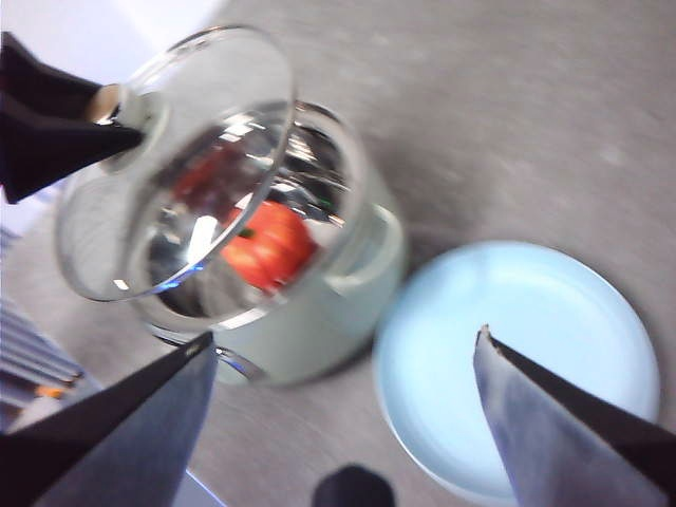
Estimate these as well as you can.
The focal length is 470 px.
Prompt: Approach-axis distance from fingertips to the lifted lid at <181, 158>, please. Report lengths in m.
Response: 0.323 m

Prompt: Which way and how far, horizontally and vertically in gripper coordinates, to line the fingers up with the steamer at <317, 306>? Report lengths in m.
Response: left by 0.021 m, down by 0.092 m

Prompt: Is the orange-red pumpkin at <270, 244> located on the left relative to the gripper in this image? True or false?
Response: true

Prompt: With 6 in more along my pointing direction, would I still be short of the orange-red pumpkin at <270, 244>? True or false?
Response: true

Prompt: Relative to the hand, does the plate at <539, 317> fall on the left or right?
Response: right

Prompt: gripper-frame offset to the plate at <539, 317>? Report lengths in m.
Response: right by 0.157 m, down by 0.117 m, forward by 0.227 m

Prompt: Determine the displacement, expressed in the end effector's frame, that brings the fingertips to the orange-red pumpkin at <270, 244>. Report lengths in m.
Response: left by 0.064 m, down by 0.069 m, forward by 0.268 m

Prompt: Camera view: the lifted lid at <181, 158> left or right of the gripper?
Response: left

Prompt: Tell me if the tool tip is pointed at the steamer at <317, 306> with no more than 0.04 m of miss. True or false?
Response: false

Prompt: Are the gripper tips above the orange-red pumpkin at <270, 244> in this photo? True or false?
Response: false

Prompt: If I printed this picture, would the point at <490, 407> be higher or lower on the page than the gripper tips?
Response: lower

